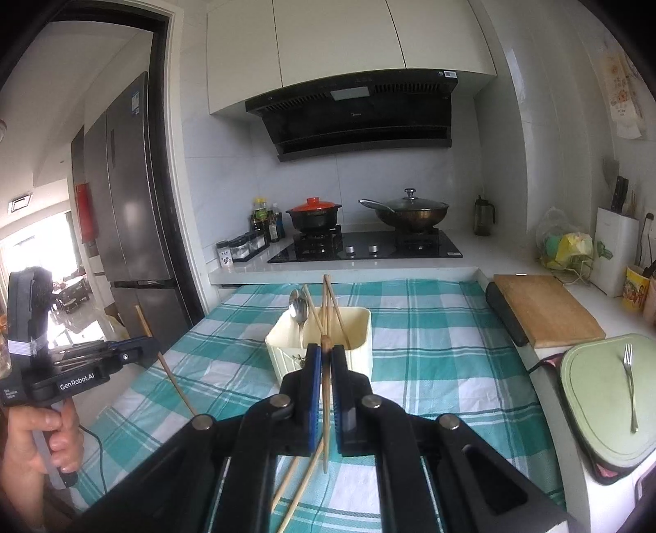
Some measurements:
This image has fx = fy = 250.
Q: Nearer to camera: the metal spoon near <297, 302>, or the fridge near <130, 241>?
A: The metal spoon.
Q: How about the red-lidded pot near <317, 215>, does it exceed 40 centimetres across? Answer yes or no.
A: No.
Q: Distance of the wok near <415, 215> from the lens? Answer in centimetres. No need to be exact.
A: ~87 centimetres.
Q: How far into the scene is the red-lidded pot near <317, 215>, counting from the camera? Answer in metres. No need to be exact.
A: ~1.03 metres.
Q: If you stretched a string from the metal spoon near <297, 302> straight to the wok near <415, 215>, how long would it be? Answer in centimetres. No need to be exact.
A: ~63 centimetres.
